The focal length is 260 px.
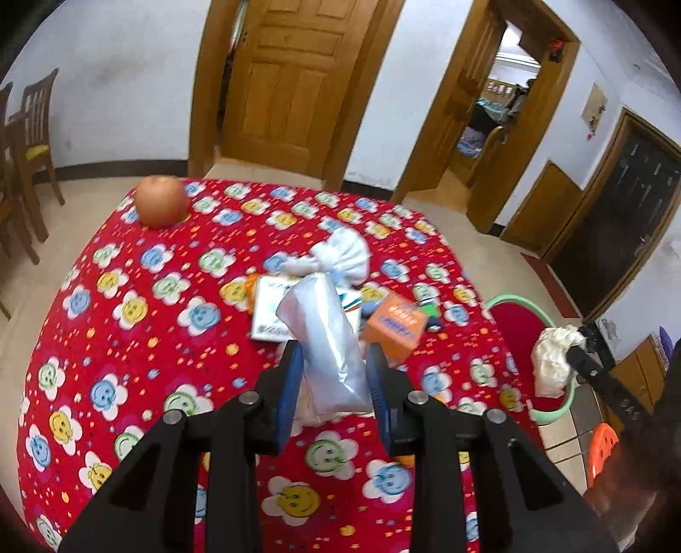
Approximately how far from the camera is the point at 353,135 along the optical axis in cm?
132.5

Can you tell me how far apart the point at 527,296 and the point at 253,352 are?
1.94 m

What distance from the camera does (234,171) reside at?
1535 millimetres

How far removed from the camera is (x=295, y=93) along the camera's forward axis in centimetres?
131.0

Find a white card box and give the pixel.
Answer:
[273,311]

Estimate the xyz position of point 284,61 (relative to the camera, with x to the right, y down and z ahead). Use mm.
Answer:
(-322, -1352, 1155)

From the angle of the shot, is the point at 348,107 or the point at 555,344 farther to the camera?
the point at 348,107

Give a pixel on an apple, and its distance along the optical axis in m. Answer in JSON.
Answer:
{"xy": [162, 202], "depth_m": 0.252}

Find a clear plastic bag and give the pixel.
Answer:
(328, 340)

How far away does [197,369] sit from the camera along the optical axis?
179 millimetres

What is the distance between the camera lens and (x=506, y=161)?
160.4 centimetres

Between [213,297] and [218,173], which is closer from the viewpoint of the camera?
[213,297]

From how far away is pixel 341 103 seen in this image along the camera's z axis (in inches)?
52.04

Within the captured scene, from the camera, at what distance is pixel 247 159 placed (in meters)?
1.63

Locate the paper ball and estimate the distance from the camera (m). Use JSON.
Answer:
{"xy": [553, 362], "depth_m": 0.165}

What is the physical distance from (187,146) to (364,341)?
5.248ft

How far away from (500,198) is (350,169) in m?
1.25

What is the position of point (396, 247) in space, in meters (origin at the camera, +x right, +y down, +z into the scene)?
(0.086, -0.050, 0.374)

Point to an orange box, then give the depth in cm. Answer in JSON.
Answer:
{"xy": [394, 328], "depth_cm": 20.7}

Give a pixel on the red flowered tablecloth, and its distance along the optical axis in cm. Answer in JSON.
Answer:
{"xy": [128, 323], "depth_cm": 17.9}

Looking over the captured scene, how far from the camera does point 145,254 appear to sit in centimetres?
23.7

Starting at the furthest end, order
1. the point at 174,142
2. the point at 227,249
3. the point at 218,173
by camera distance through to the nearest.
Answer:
the point at 218,173 > the point at 174,142 > the point at 227,249

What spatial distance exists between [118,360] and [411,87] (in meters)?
1.60
